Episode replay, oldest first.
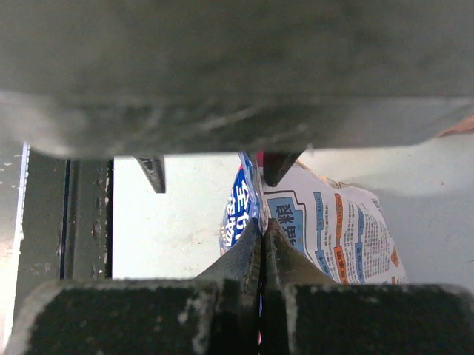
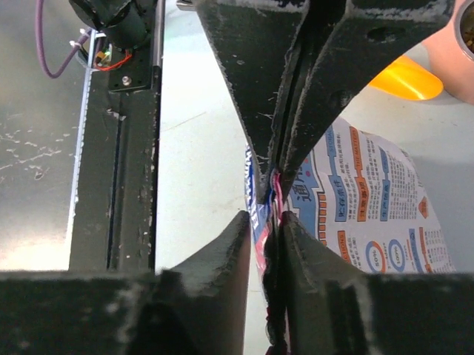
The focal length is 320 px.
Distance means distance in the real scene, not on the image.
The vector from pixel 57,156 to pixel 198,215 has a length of 25 cm.
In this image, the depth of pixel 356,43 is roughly 7 cm.
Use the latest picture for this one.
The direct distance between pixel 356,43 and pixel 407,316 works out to 6 cm.
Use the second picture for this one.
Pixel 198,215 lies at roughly 45 cm from the camera.
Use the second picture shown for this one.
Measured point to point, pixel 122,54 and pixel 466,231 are 57 cm apart.
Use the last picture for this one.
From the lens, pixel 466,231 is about 36 cm away.
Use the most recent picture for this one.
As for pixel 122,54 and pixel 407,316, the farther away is pixel 122,54.
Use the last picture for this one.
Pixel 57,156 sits 52 cm from the camera.
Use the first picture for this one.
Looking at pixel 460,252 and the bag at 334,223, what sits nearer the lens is the bag at 334,223.
